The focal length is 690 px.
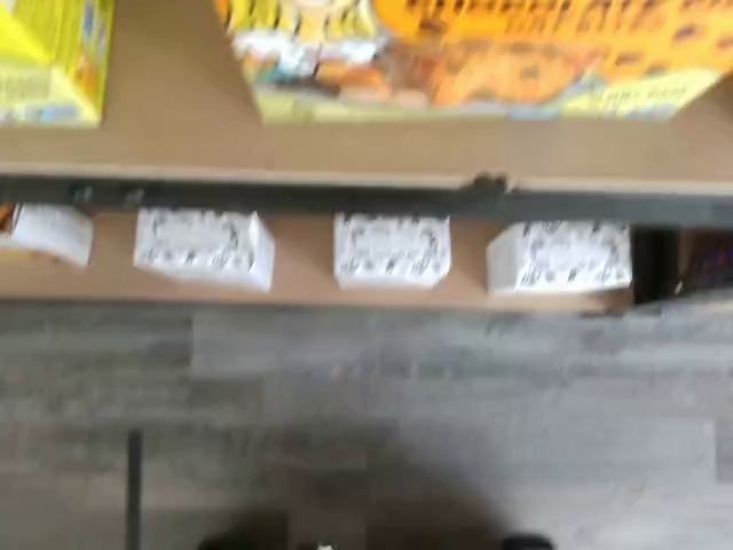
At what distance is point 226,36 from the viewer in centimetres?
26.4

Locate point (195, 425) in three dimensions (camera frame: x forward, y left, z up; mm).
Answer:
(956, 250, -190)

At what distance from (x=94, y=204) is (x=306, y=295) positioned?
606mm

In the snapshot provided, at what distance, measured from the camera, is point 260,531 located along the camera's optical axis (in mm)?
944

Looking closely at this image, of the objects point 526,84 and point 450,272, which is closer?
point 526,84

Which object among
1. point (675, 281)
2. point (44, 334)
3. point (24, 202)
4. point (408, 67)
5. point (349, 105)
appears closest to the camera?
point (408, 67)

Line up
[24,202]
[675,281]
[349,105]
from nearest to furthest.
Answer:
[349,105]
[24,202]
[675,281]

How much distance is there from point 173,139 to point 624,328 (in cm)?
84.0

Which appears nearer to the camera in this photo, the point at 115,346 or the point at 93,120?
the point at 93,120

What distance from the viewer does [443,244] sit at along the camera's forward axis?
732 mm

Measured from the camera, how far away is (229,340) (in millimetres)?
967

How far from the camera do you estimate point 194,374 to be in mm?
962

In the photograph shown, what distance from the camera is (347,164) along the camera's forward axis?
25.9 centimetres

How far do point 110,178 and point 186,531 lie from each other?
30.95 inches

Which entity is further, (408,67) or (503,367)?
(503,367)

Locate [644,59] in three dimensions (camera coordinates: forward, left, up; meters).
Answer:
(0.205, -0.079, 0.067)

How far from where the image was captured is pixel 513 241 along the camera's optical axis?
0.750m

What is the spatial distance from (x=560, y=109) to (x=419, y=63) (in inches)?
2.78

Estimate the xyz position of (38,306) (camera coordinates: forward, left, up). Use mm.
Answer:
(967, 469, -26)

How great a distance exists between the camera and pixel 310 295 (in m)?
0.898

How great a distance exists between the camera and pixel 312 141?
0.854 ft

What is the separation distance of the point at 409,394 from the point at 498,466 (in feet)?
0.515

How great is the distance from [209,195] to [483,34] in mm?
144
